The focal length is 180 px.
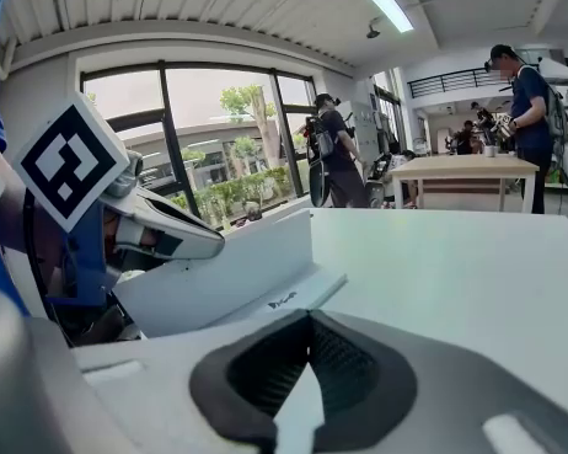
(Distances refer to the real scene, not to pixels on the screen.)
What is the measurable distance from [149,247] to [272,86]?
3.358m

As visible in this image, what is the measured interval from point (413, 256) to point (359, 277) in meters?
0.098

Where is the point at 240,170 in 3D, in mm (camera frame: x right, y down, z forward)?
(-629, -794, 2564)

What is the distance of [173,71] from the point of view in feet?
5.743

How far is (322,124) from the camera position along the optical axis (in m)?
1.472

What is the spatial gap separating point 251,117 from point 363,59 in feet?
9.381

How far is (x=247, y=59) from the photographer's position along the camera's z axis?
6.902ft

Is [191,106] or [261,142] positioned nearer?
[191,106]

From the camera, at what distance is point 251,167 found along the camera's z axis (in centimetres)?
266.6

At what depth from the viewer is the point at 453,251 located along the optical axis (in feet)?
0.725

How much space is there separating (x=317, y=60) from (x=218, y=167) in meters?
2.575

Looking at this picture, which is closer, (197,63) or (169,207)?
(169,207)

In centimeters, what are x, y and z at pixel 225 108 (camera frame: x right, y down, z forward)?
(-84.9, -161.3, 228.6)

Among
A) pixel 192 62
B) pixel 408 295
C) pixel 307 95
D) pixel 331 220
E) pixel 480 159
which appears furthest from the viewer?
pixel 307 95

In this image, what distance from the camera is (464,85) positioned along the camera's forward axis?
3.108m

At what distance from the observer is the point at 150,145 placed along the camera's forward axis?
1786 millimetres

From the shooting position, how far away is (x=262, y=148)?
2.731 m

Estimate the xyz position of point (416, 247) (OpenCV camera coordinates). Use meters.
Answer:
(0.222, 0.038, 0.266)

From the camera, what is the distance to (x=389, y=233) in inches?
13.48

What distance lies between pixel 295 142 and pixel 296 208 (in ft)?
4.071

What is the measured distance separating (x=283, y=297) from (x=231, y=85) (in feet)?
9.906

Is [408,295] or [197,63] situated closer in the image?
[408,295]

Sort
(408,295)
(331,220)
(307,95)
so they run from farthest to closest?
(307,95) → (331,220) → (408,295)
